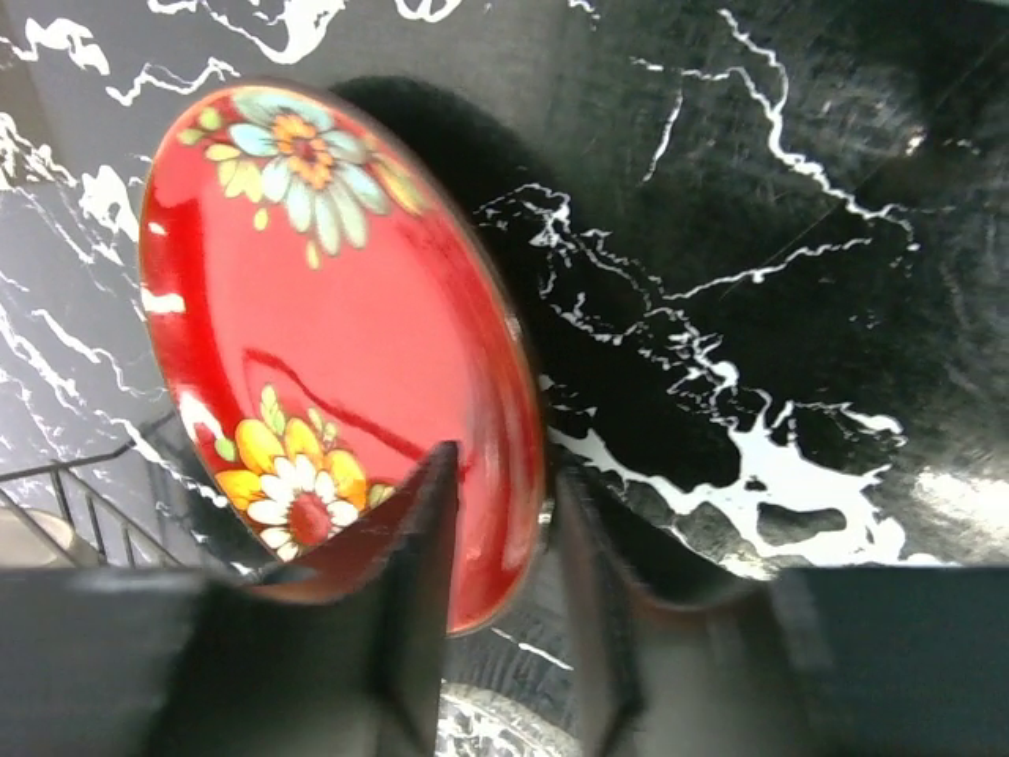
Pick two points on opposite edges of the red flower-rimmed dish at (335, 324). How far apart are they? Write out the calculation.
Actual size ≈ 15.4 cm
Edge pixels: (212, 95), (477, 625)
Apparent size = √((477 - 212)² + (625 - 95)²) = 593 px
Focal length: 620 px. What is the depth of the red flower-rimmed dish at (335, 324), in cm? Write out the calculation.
Distance = focal length × actual size / apparent size = 620 × 15.4 / 593 = 16.1 cm
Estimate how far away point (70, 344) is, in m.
0.311
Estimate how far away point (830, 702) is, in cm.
2.9
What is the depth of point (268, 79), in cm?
16.4
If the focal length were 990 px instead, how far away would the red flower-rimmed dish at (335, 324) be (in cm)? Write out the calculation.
Distance = focal length × actual size / apparent size = 990 × 15.4 / 593 = 25.7 cm
